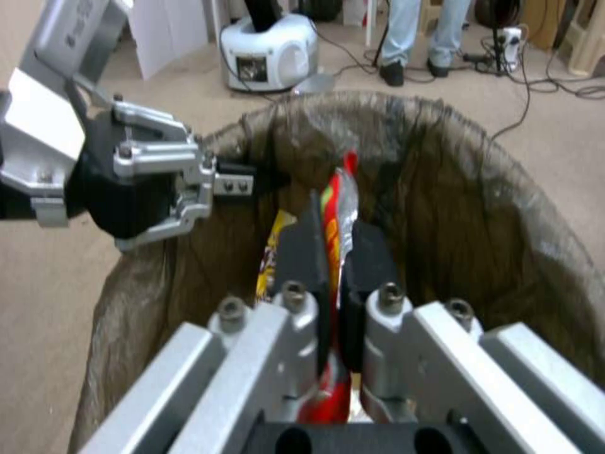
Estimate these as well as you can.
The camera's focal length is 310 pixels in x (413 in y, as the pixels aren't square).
Please tell me the depth of the surface at (101, 242) as seen from the camera. (Unit: metres) Number only. -> 0.88
The surface at (527, 58) — depth (metres)? Number only. -> 1.69
If I'm looking through this camera, how far away is the surface at (287, 62) (metres)? Number only. -> 1.46
What's the distance from my viewpoint to the surface at (287, 45) (metres)? Number only. -> 1.43
